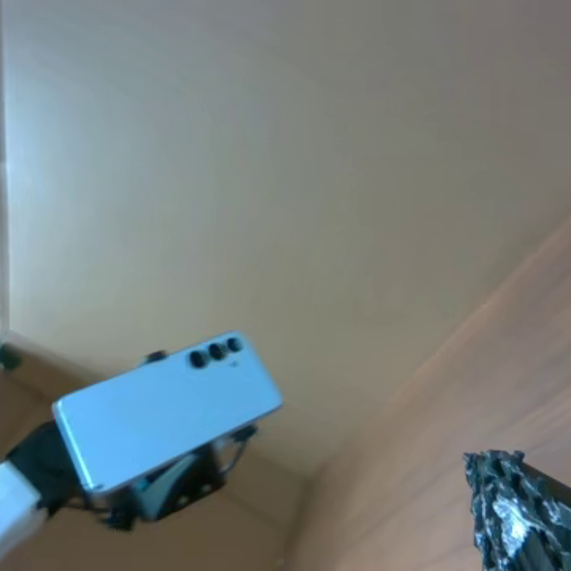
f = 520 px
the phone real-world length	6 in
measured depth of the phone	14 in
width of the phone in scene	3 in
